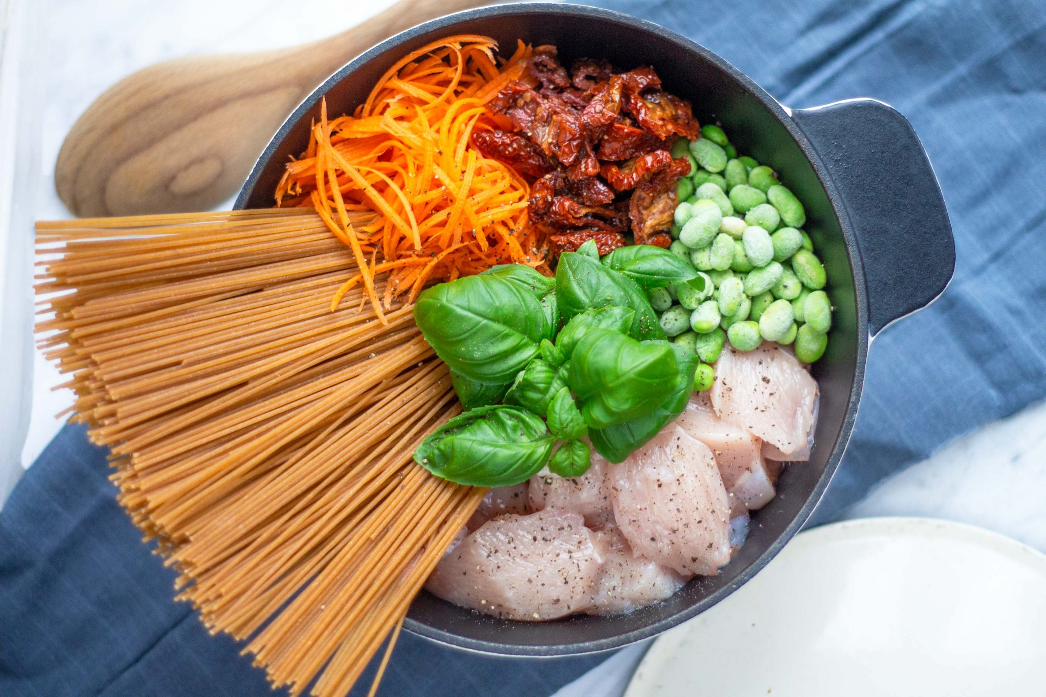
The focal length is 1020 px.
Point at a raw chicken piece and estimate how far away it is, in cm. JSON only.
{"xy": [523, 567], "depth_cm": 41.9}
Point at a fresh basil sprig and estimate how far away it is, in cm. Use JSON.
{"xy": [488, 447], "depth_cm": 38.1}
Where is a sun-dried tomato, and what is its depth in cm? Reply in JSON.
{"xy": [656, 202], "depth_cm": 43.4}
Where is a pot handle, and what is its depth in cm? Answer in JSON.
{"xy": [886, 202], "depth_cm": 42.2}
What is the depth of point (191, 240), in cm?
39.2
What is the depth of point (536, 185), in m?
0.433
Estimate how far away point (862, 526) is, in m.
0.497
